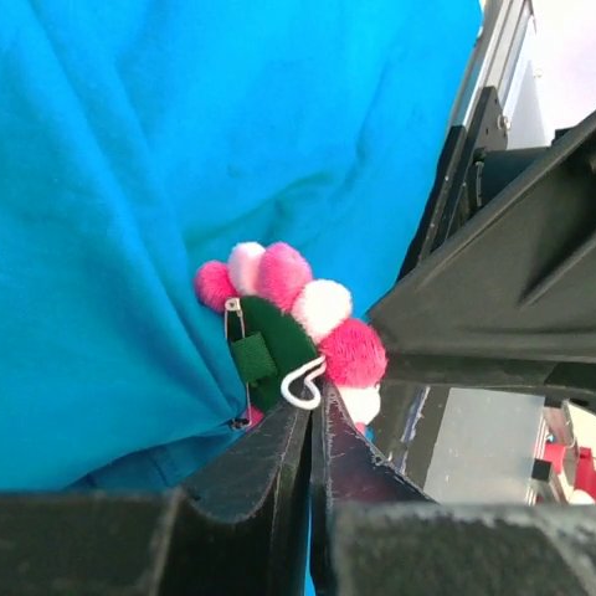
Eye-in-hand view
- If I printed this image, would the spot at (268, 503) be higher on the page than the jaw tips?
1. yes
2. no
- 2. no
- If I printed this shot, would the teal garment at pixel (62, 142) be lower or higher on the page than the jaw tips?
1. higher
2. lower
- 1. higher
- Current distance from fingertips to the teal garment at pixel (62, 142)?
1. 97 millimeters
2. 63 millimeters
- 1. 97 millimeters
